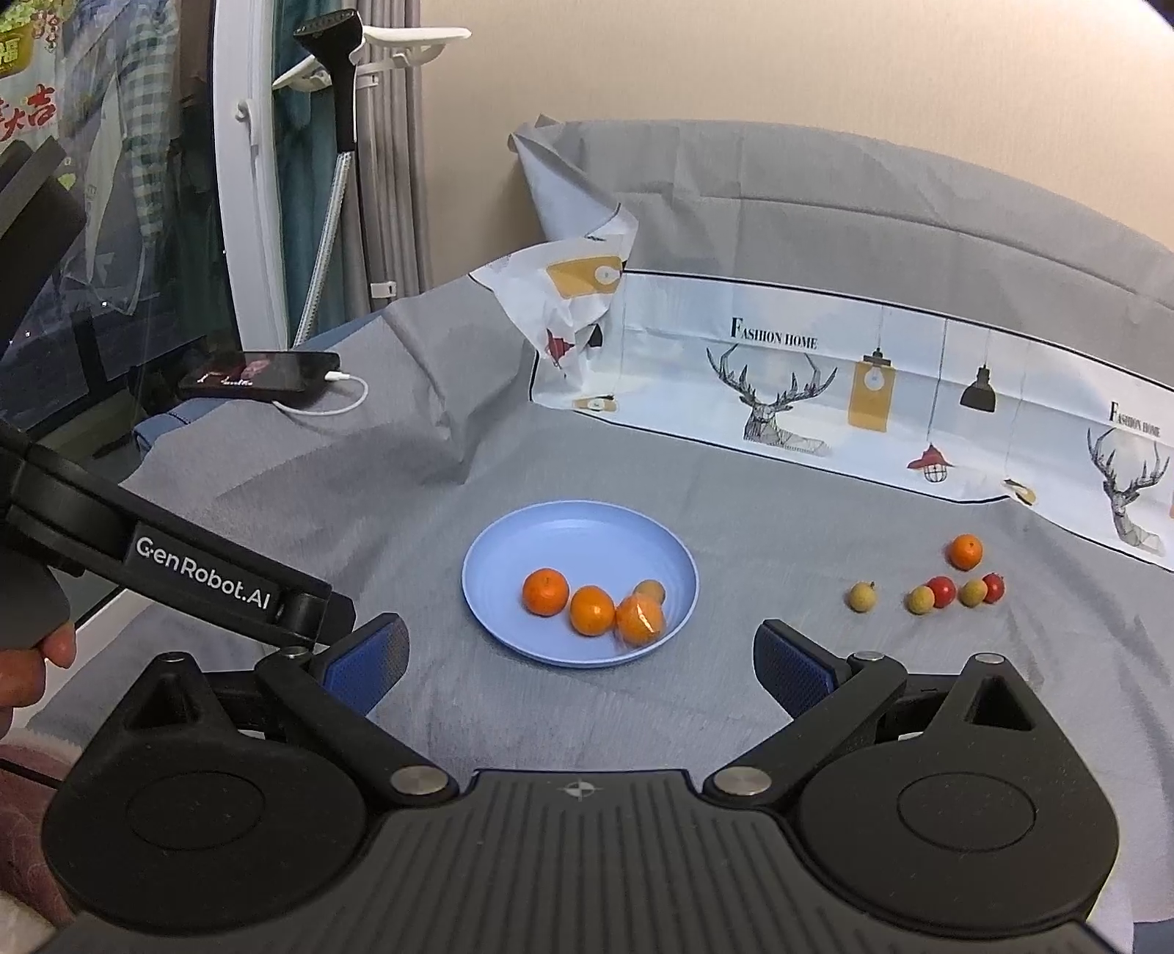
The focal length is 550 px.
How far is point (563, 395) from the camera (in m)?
0.781
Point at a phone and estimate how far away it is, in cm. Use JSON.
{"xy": [291, 379], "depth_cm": 42.3}
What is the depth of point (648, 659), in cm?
40.6
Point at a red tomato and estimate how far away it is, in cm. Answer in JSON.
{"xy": [943, 588], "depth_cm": 43.4}
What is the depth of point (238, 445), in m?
0.368
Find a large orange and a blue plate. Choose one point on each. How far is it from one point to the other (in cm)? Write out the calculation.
Large orange: at (544, 591), depth ≈ 42.9 cm
Blue plate: at (605, 544), depth ≈ 50.7 cm
Difference across the image ≈ 5.9 cm
Depth difference = 50.7 - 42.9 = 7.8 cm
Distance = √(difference across the image² + depth difference²) = √(5.9² + 7.8²) = 9.8 cm
